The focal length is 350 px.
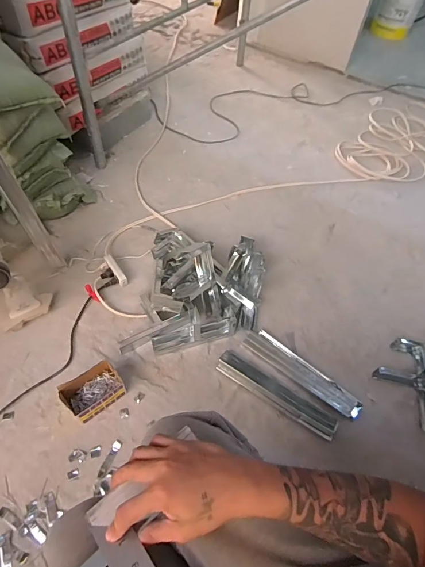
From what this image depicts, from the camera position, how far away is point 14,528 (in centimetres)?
73.3

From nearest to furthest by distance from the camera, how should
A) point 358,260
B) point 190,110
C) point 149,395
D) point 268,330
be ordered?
point 149,395 → point 268,330 → point 358,260 → point 190,110

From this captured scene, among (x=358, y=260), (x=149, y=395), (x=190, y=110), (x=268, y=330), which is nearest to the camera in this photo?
(x=149, y=395)

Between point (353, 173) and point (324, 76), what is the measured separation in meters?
0.816

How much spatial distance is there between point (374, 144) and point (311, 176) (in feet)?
1.281

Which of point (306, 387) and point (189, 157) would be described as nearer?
point (306, 387)

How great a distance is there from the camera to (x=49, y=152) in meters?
1.118

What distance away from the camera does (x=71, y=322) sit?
1009 mm

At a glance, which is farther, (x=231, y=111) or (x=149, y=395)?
(x=231, y=111)

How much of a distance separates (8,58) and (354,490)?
3.768 feet

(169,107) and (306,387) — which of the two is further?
(169,107)

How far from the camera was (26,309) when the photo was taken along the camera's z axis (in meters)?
0.977

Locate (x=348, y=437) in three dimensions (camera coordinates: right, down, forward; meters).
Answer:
(0.337, 0.380, 0.874)

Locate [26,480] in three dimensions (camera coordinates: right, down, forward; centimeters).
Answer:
(-41.4, 43.7, 78.7)

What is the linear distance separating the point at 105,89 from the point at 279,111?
2.823 ft

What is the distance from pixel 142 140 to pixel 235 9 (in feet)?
4.637

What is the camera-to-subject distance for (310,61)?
2021mm

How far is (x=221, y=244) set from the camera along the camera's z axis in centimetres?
115.9

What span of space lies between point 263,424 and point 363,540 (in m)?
0.541

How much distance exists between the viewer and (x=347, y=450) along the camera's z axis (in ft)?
2.821

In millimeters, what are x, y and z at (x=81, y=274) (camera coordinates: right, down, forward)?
(-411, -28, 1110)

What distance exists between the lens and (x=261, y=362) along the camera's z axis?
98.1 centimetres

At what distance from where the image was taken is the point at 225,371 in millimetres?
953
